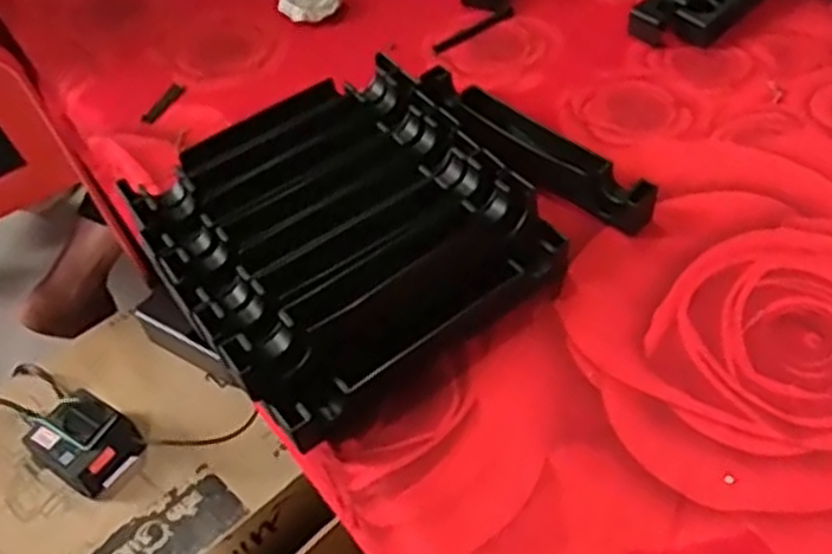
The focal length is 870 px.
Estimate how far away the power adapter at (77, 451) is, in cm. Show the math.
Endpoints: (31, 420), (117, 480)
True span ≈ 9.6 cm
Apparent span = sqrt((117 - 31)^2 + (480 - 420)^2) = 105 px
Depth = focal length * true span / apparent span = 870 * 9.6 / 105 = 79.5 cm
